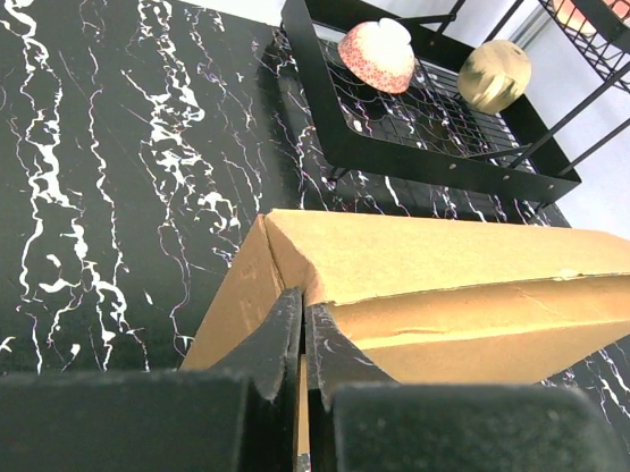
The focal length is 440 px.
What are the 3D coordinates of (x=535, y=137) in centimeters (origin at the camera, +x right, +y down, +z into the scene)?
(34.6, -15.4, 69.8)

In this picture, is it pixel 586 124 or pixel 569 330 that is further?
pixel 586 124

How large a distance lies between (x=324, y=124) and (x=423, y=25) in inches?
13.22

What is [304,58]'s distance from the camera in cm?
53.5

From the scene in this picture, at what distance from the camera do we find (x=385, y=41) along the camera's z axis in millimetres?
586

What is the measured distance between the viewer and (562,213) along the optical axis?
2.337 ft

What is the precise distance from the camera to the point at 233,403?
0.112 ft

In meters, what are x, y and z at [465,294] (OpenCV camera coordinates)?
(0.071, 0.028, 0.208)

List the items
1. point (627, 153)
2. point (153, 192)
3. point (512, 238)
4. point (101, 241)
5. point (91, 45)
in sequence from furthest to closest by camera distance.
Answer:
point (627, 153) > point (91, 45) > point (153, 192) > point (101, 241) > point (512, 238)

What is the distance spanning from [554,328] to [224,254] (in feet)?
0.827

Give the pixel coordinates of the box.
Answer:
(458, 279)

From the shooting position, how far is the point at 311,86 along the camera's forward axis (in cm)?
51.2

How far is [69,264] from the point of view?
0.310 metres

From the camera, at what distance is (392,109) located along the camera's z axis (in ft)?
2.119

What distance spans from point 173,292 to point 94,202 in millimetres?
96

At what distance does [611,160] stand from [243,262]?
2.390 ft

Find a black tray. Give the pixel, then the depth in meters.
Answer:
(423, 120), 0.669 meters

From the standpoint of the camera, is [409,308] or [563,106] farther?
[563,106]

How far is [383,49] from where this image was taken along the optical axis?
586mm
